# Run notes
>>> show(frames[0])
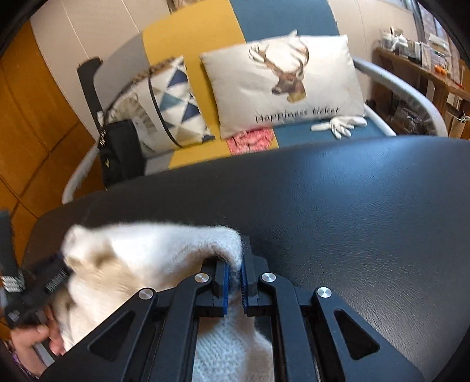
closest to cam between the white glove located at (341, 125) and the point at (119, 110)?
white glove located at (341, 125)
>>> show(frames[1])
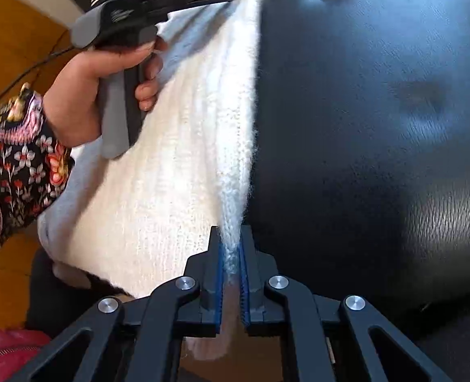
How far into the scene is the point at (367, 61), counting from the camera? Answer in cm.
12.5
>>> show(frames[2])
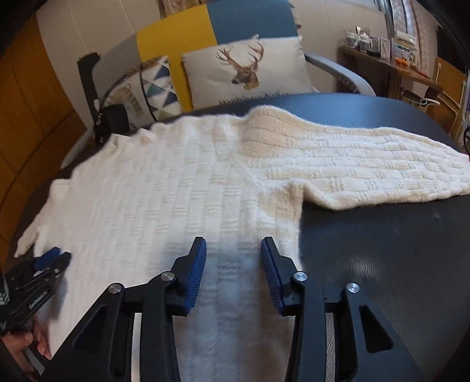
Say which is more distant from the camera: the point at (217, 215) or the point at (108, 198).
point at (108, 198)
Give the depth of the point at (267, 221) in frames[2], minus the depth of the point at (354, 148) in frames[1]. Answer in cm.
2.0
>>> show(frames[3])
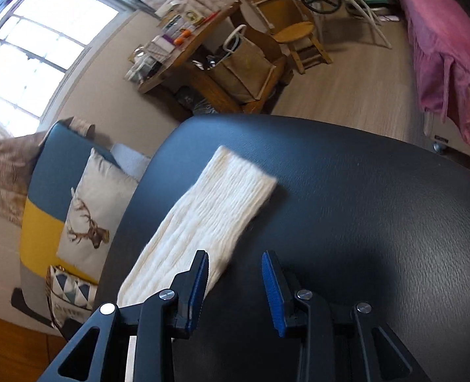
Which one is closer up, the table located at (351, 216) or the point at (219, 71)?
table located at (351, 216)
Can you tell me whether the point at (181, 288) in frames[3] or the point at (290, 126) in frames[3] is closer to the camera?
point at (181, 288) in frames[3]
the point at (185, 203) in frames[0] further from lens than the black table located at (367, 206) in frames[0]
Yes
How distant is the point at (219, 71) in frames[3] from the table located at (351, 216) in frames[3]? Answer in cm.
79.1
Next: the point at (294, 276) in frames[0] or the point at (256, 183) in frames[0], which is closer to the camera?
point at (294, 276) in frames[0]
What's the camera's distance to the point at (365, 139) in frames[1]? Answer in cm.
11.7
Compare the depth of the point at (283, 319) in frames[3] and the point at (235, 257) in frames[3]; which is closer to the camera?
point at (283, 319) in frames[3]
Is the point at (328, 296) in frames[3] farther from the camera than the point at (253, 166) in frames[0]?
No
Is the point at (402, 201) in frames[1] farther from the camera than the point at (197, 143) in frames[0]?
No
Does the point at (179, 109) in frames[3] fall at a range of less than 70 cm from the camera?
No
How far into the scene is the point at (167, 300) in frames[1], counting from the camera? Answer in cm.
7.1
